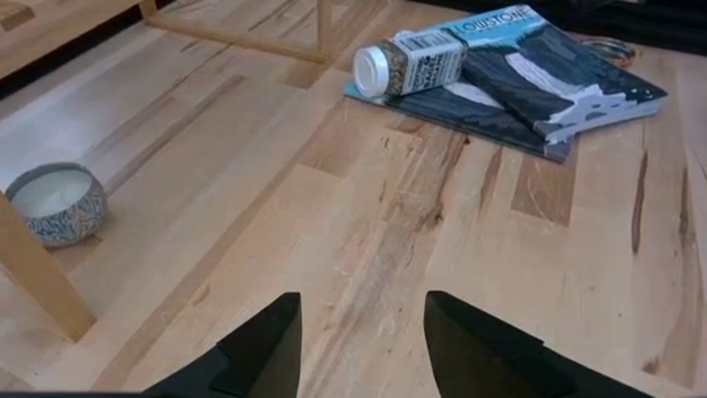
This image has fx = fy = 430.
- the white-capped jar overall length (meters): 0.110
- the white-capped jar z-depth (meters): 0.393
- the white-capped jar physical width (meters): 0.057
